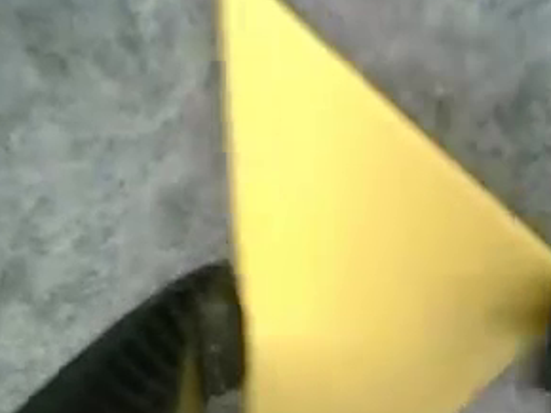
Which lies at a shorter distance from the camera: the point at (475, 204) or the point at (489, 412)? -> point at (475, 204)
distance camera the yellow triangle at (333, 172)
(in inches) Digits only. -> 4
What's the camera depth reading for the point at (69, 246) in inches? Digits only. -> 5
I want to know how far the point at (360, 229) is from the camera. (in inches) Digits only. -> 4
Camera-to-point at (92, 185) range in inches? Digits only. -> 4
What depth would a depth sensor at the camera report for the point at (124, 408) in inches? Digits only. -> 4
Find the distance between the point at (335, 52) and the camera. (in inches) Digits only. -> 4
